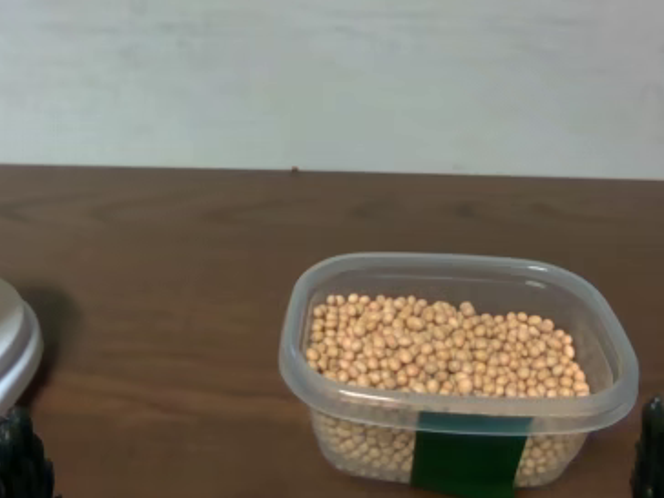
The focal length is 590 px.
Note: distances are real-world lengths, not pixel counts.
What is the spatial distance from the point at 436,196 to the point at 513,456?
1.115 ft

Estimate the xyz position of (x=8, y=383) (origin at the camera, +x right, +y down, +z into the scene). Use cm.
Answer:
(-17.5, 7.3, 31.6)

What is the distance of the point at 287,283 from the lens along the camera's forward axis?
44.2 centimetres

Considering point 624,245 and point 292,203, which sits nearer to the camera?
point 624,245

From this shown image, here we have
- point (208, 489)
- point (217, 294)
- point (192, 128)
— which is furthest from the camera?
point (192, 128)

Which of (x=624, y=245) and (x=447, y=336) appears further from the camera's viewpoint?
(x=624, y=245)

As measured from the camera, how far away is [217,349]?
379 mm

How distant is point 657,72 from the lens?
1.817ft

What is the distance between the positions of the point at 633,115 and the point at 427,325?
1.298 ft

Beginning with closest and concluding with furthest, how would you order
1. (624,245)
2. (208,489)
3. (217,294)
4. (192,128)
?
1. (208,489)
2. (217,294)
3. (624,245)
4. (192,128)

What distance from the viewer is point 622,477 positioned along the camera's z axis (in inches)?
11.41

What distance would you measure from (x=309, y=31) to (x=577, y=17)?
0.795ft

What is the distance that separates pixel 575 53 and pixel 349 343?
404 mm

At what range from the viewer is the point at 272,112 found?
591 mm

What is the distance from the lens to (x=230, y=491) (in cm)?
28.7

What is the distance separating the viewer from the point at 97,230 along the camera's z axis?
51.8 cm

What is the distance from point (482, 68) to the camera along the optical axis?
22.05 inches

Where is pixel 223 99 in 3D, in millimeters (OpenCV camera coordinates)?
(-107, -147, 587)

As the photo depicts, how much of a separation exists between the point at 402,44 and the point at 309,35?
3.42 inches

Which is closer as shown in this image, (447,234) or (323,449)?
(323,449)

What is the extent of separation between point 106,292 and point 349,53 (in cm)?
30.8

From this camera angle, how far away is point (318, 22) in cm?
54.8

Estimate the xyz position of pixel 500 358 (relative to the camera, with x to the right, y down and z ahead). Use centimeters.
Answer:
(8.5, 5.5, 29.7)
